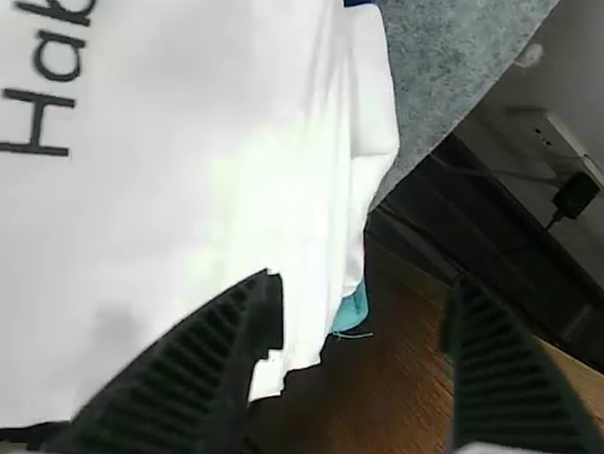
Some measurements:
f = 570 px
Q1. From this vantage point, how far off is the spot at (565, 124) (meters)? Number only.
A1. 0.775

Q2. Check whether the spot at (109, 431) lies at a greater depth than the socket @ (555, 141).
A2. No.

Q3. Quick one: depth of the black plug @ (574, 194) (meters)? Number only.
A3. 0.833

